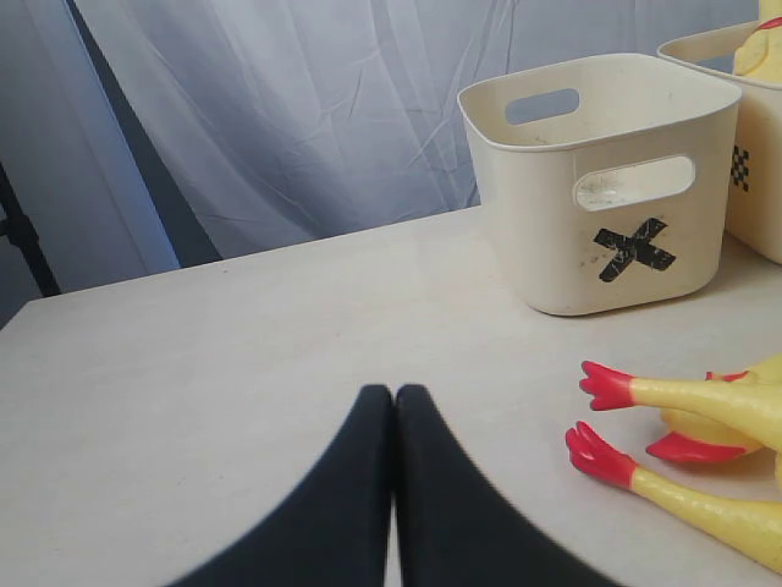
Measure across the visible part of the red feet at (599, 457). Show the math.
Physical size ≈ 2.0 cm
Endpoints: (588, 474), (609, 445)
Size in pixels = √((609 - 588)² + (474 - 445)²) = 36 px
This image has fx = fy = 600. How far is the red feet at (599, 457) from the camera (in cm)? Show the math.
Distance = focal length × physical size / size in pixels = 600 × 2.0 / 36 = 33.3 cm
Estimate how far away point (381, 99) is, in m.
0.79
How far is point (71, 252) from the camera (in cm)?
107.2
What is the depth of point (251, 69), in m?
0.79
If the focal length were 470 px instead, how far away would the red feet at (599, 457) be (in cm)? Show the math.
Distance = focal length × physical size / size in pixels = 470 × 2.0 / 36 = 26.1 cm
